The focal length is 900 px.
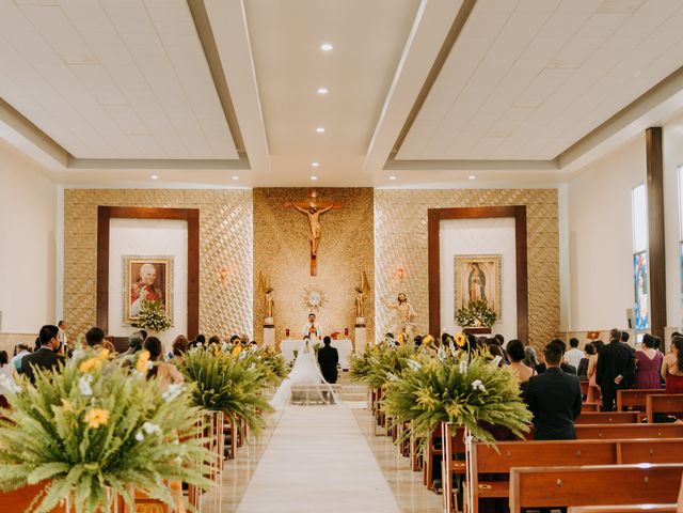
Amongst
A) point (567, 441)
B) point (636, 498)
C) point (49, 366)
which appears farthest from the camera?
point (49, 366)

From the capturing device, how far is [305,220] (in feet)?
82.8

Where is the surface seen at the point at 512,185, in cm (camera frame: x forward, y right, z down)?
(2438, 462, -191)

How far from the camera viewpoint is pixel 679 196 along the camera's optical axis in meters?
17.4

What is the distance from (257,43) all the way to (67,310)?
1223 cm

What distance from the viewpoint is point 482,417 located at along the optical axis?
21.6 feet

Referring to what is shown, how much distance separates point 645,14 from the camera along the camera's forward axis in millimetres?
12336

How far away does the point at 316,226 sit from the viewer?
81.5 feet

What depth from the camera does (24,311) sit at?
21.0 metres

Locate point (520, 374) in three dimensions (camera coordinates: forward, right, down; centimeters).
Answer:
(757, 150, 99)

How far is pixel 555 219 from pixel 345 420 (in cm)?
1097

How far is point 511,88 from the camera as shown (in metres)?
15.8

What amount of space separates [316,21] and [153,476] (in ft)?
34.0

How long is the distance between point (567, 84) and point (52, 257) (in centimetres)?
1399

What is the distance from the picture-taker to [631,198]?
19.7 metres

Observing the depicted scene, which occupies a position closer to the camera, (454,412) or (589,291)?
(454,412)

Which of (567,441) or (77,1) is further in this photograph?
(77,1)

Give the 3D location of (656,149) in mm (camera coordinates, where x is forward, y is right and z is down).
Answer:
(17812, 6217, -2114)

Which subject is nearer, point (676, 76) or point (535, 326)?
point (676, 76)

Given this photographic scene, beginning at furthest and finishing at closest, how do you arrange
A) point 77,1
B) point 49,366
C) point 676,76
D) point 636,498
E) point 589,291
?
1. point 589,291
2. point 676,76
3. point 77,1
4. point 49,366
5. point 636,498

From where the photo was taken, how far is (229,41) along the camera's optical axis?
1284cm

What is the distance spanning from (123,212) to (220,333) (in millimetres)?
4161

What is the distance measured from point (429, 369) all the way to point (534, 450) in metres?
1.21
